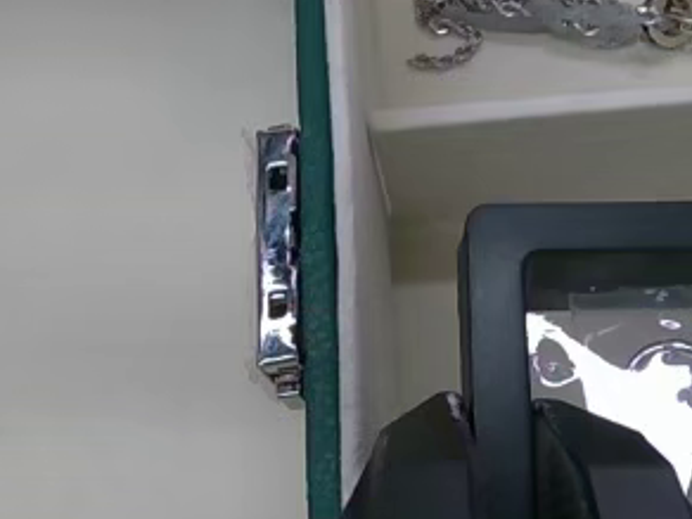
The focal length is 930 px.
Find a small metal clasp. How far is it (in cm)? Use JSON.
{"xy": [278, 259], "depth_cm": 11.3}
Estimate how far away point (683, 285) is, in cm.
11.1
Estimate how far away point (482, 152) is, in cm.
14.4
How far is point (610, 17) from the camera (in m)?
0.178
